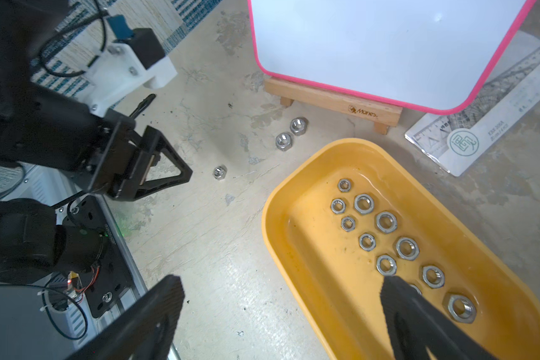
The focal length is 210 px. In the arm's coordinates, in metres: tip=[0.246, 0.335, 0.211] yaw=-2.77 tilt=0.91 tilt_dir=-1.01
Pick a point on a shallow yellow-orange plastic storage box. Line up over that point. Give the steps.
Shallow yellow-orange plastic storage box: pixel (332, 277)
Going straight down, the gripper lands at: (319, 278)
Offset right in the image ≈ 0.017 m
Offset up in the image ≈ 0.001 m
Image right, in the arm's axes = (cos(yaw), sin(yaw)) = (cos(-2.77), sin(-2.77)) = (-0.932, -0.363)
Image up, in the arm's axes = (-sin(yaw), cos(yaw)) = (0.363, -0.932)
Move = offset right · image right + offset up · image up = 0.017 · (-0.932, -0.363) + 0.001 · (0.363, -0.932) = (-0.015, -0.007) m
Target = tip + move = (0.246, 0.335) + (-0.015, -0.007) = (0.231, 0.328) m
Length of the move = √((-0.015)² + (-0.007)²) = 0.017 m
Lined up already (within 0.02 m)? 0.017 < 0.02, so yes
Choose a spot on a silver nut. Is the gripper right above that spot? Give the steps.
Silver nut: pixel (298, 124)
Going straight down, the gripper lands at: (319, 278)
Offset right in the image ≈ -0.020 m
Offset up in the image ≈ 0.216 m
Image right, in the arm's axes = (cos(yaw), sin(yaw)) = (cos(-2.77), sin(-2.77)) = (-0.932, -0.363)
Image up, in the arm's axes = (-sin(yaw), cos(yaw)) = (0.363, -0.932)
Move = offset right · image right + offset up · image up = -0.020 · (-0.932, -0.363) + 0.216 · (0.363, -0.932) = (0.097, -0.194) m
Target = tip + move = (0.246, 0.335) + (0.097, -0.194) = (0.343, 0.141) m
Length of the move = √(0.097² + (-0.194)²) = 0.217 m
Lined up (within 0.02 m)? 0.217 ≥ 0.02, so no
